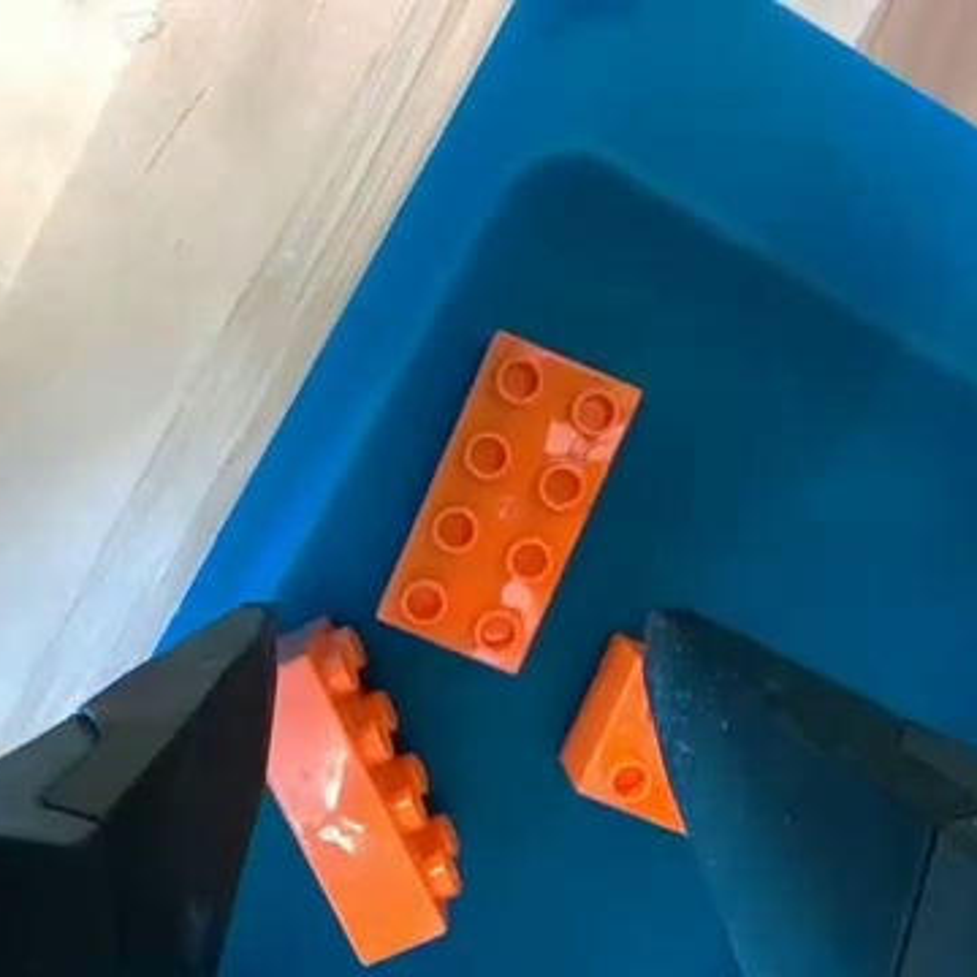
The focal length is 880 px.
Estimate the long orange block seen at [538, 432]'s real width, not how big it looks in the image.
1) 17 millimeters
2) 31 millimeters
2)
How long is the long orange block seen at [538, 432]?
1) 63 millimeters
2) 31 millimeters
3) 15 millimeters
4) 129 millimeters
1)
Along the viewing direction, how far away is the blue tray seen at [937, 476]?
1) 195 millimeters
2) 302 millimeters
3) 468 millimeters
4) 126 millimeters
1)
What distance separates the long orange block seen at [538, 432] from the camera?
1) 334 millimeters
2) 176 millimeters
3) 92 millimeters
2)
